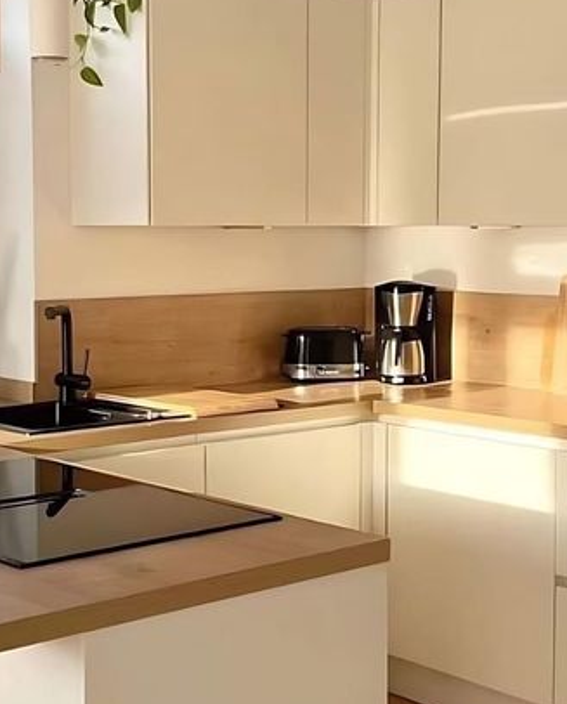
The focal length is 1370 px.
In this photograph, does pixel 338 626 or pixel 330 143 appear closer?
pixel 338 626

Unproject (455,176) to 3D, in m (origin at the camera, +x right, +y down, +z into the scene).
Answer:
(0.49, -0.51, 3.96)

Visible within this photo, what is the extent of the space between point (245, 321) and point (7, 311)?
790mm

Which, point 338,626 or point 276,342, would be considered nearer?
point 338,626

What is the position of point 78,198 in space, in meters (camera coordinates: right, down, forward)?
(-0.58, -0.43, 3.83)

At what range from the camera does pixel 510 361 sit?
4.19m

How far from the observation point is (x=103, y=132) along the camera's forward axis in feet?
12.3

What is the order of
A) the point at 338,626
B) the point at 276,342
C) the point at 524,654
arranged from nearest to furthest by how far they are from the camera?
the point at 338,626, the point at 524,654, the point at 276,342

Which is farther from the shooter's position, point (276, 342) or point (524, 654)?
point (276, 342)

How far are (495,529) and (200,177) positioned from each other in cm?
123

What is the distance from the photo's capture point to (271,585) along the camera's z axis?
6.44ft

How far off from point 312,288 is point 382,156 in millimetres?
552

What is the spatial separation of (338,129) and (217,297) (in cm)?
63

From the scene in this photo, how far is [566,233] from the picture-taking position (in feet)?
13.3

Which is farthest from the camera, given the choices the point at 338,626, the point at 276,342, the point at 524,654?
the point at 276,342

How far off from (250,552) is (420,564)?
70.4 inches

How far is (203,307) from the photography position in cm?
419

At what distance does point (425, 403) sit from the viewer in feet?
12.4

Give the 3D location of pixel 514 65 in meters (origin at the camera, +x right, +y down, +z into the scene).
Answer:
(0.63, -0.79, 3.77)

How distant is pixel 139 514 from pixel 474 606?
1.54 meters

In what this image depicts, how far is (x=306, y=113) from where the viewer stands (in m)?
4.02

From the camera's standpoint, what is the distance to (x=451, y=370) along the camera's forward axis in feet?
14.4

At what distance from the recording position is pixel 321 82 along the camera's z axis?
4.05m
